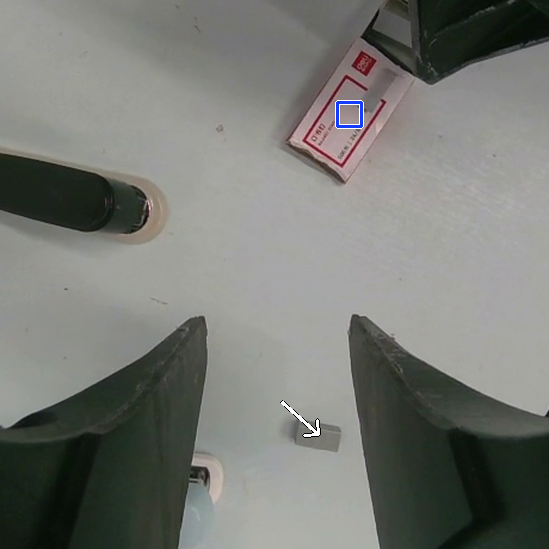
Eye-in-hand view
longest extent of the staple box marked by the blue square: 63 mm
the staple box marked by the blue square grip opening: 38 mm
